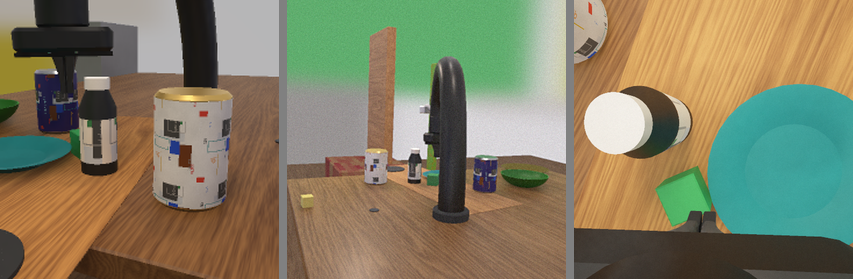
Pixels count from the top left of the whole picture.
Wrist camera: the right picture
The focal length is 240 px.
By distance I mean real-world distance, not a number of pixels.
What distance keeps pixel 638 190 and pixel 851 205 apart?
19.7 centimetres

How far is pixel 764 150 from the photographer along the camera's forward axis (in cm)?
22.5

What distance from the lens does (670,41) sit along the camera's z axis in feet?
0.740

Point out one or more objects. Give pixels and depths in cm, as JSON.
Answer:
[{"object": "bottle", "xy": [637, 122], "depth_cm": 11.7}, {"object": "block", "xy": [683, 195], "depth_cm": 20.1}, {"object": "plate", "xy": [799, 165], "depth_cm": 22.5}]

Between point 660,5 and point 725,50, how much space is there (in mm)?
73

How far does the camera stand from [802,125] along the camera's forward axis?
0.728ft

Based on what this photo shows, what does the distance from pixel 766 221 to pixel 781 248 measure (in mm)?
159

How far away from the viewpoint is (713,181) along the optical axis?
219 mm

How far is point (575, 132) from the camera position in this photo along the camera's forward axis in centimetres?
23.8

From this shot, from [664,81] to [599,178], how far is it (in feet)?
0.376

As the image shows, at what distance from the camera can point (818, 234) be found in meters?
0.222

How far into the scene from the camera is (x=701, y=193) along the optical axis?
20.1 cm

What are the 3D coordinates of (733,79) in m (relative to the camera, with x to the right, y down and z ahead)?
(0.018, -0.055, 0.226)

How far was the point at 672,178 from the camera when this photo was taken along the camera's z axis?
22.0 cm

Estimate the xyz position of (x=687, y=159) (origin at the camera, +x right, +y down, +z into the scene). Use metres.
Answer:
(-0.025, 0.019, 0.234)
